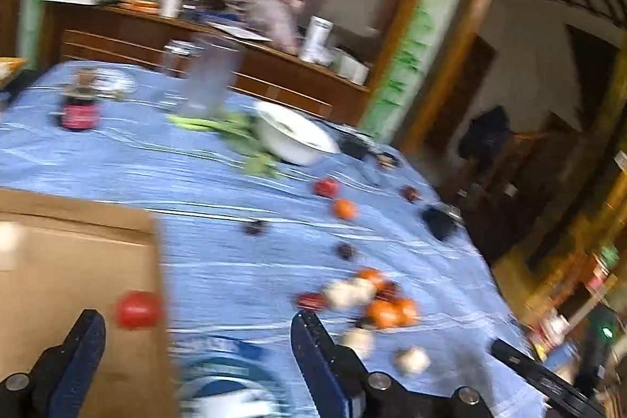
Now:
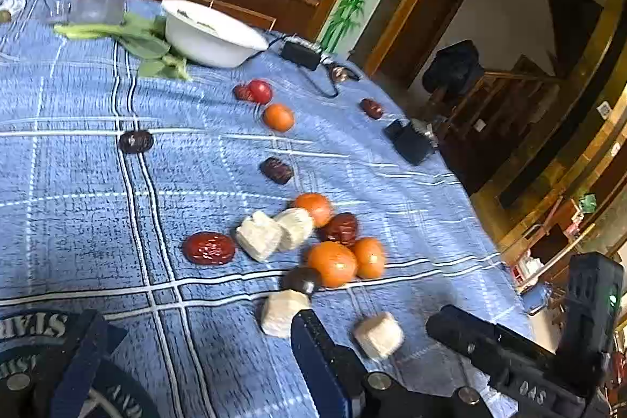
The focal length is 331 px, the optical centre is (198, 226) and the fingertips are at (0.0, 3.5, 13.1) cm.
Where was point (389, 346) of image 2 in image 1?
[418, 371]
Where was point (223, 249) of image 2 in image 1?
[317, 303]
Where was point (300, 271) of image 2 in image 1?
[363, 319]
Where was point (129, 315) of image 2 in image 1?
[269, 341]
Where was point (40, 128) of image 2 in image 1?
[188, 210]
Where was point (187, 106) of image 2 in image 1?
[283, 199]
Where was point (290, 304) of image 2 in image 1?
[357, 339]
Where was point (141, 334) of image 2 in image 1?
[276, 352]
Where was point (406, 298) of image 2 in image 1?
[434, 341]
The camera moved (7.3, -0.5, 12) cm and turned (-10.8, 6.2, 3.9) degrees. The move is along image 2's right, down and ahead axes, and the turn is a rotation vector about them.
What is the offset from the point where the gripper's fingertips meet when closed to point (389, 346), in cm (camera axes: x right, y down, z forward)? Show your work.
Match in image 1: (418, 371)
Lens distortion: too large to triangulate
Estimated depth: about 18.7 cm
Right of the camera: about 12.9 cm
Down from the camera: about 8.1 cm
From the fingertips = (right, down, depth) - fingertips = (12.9, 8.1, 18.7) - (0.0, 3.5, 13.1) = (12.9, 4.6, 5.6) cm
If I closed now, would that point be between the fingertips? no
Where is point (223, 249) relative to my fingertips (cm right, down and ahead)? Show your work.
Match in image 1: (317, 303)
Lens distortion: too large to triangulate
Estimated depth: about 20.7 cm
Right of the camera = (x - centre x) * depth / focal length = (223 - 198) * 20.7 / 331 = 1.6 cm
Down from the camera = (y - centre y) * depth / focal length = (249 - 226) * 20.7 / 331 = 1.4 cm
From the fingertips = (right, down, depth) - fingertips = (1.6, 1.4, 20.7) - (0.0, 3.5, 13.1) = (1.6, -2.1, 7.6) cm
If I closed now, would that point be between the fingertips? no
